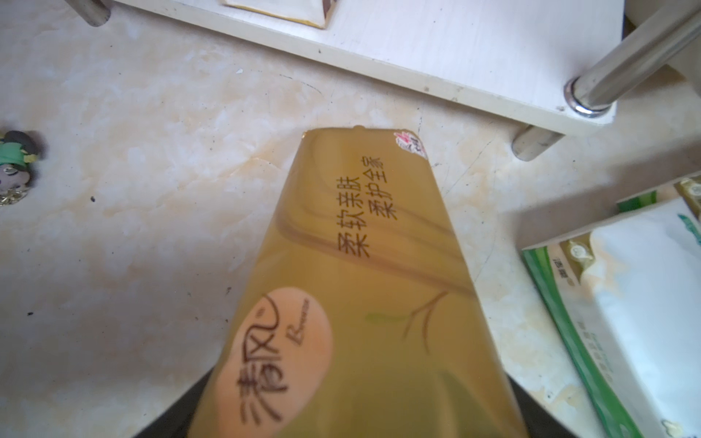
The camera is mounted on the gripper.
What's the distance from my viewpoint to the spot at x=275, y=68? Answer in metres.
0.248

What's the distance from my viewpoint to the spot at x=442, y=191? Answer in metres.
0.217

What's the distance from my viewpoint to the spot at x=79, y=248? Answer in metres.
0.203

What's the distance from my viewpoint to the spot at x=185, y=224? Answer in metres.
0.209

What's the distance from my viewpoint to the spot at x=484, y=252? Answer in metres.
0.204

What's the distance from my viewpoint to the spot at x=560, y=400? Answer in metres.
0.179

